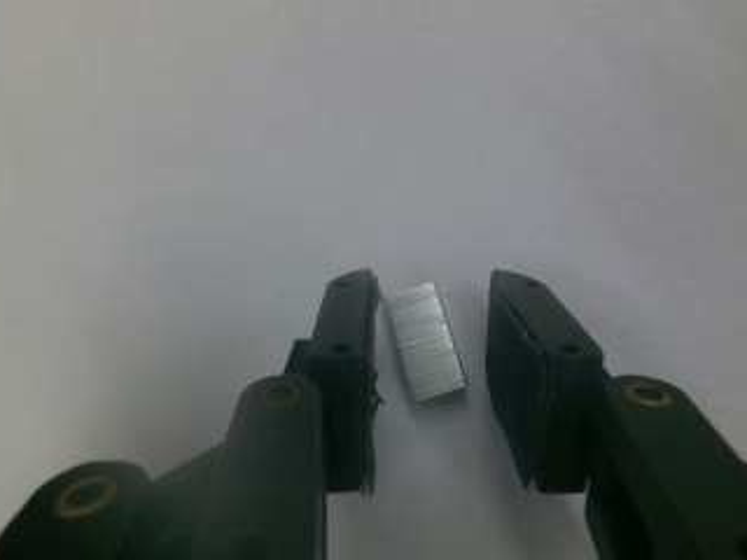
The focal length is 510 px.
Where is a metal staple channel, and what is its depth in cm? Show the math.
Pixel: (423, 339)
Edge pixels: (410, 291), (438, 392)
Size in pixels = sqrt((438 - 410)**2 + (392 - 291)**2) = 105 px
Actual size ~ 2.3 cm
Distance from the camera = focal length * actual size / size in pixels = 510 * 2.3 / 105 = 11.2 cm
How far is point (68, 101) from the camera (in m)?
0.145
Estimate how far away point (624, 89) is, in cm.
12.9
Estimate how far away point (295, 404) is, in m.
0.063
